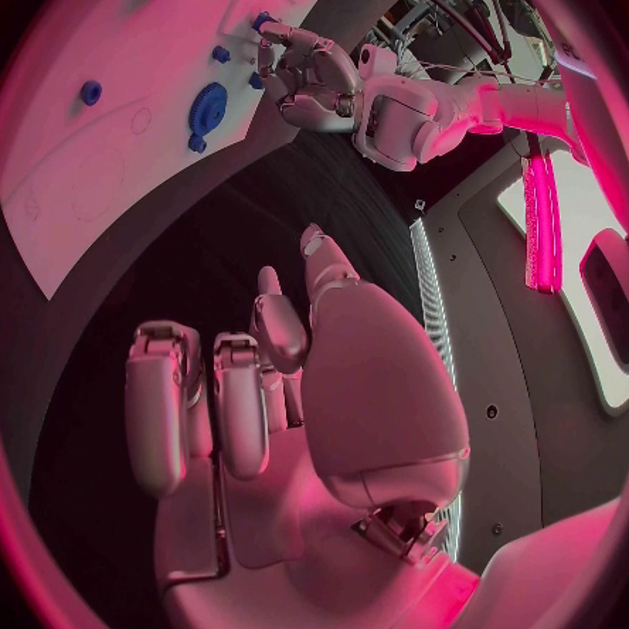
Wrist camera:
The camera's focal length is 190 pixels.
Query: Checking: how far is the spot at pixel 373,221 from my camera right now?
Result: roughly 158.5 cm
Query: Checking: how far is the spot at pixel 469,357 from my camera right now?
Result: roughly 119.7 cm
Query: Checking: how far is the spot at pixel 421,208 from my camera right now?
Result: roughly 246.7 cm
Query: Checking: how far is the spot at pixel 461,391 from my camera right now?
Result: roughly 111.9 cm
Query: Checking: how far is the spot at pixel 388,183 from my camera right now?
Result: roughly 239.7 cm
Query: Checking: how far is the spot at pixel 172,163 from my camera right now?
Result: roughly 18.4 cm
